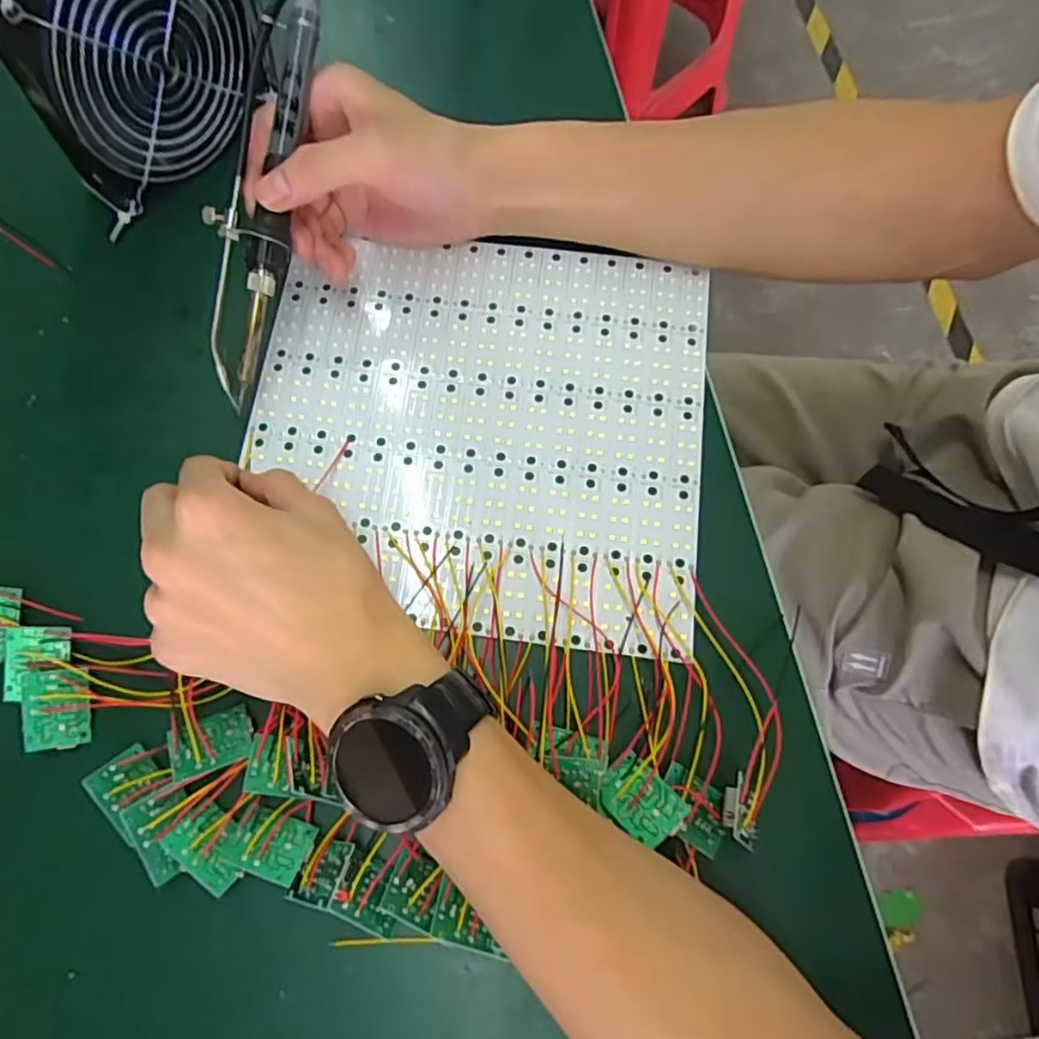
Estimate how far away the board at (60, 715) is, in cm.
29.9
